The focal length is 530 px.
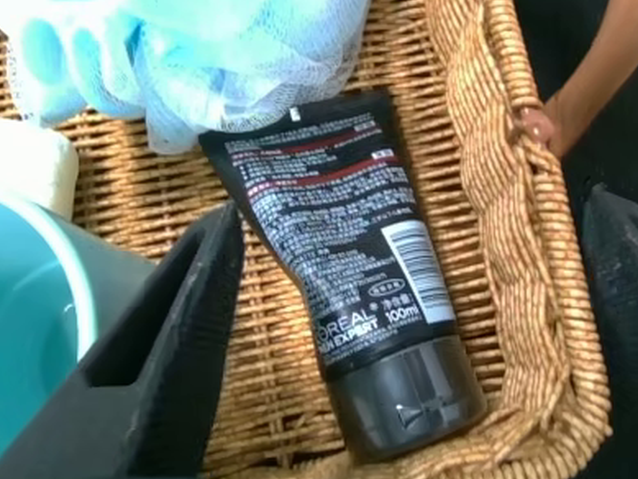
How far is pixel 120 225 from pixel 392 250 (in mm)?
112

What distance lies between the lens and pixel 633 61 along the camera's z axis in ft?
0.399

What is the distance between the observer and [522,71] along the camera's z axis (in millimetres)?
160

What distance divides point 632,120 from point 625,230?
0.163m

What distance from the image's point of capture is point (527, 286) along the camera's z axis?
165 mm

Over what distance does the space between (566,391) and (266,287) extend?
11.6 centimetres

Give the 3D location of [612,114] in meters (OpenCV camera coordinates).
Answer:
(0.133, -0.057, 0.227)

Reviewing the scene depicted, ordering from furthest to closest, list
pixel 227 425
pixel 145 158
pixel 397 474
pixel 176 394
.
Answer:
pixel 145 158 > pixel 227 425 > pixel 397 474 > pixel 176 394

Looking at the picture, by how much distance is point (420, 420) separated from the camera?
0.163 metres

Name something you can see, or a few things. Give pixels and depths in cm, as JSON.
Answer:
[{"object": "pale blue bath pouf", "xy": [199, 22], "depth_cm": 15.4}, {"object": "black squeeze tube", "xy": [346, 251], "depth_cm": 17.8}]

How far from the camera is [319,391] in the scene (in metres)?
0.203

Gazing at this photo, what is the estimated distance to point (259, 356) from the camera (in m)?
0.207

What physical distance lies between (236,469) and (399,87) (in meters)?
0.166

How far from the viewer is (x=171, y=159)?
0.224 metres

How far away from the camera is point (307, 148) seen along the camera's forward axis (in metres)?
0.192

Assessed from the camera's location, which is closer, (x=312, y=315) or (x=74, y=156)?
(x=312, y=315)

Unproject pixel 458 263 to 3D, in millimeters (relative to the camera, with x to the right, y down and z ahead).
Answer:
(56, 9, 208)

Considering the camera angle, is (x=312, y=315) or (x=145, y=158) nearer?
(x=312, y=315)
